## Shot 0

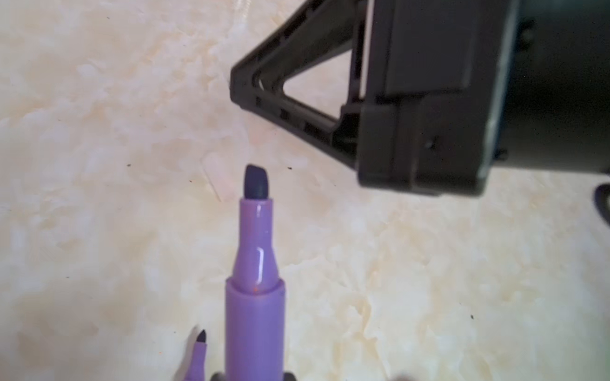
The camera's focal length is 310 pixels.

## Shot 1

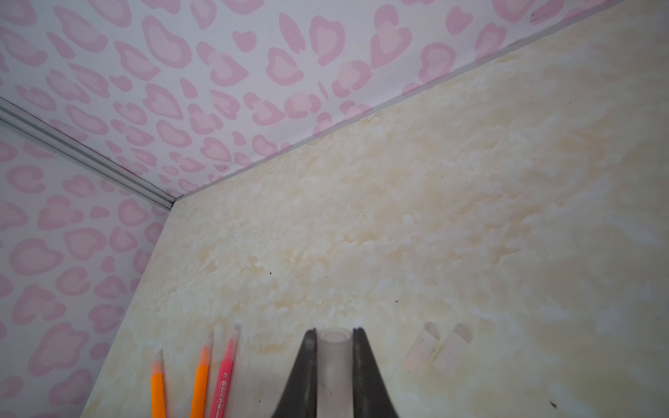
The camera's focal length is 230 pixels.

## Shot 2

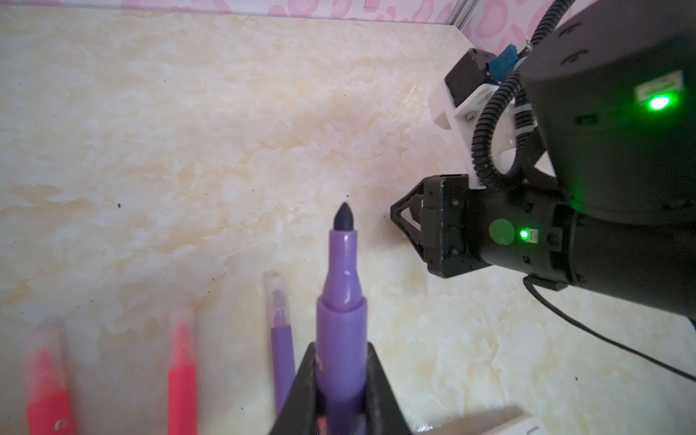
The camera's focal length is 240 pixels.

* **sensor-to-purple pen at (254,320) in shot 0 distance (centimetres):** 6.6
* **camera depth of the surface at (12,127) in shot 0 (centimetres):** 19.1
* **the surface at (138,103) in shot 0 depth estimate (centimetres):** 24.4
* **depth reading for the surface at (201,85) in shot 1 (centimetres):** 43.9
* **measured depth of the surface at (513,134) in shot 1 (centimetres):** 27.9
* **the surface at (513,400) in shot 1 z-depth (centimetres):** 18.1
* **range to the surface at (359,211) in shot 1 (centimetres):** 33.8
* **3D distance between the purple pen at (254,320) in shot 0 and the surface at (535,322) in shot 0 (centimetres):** 32.8
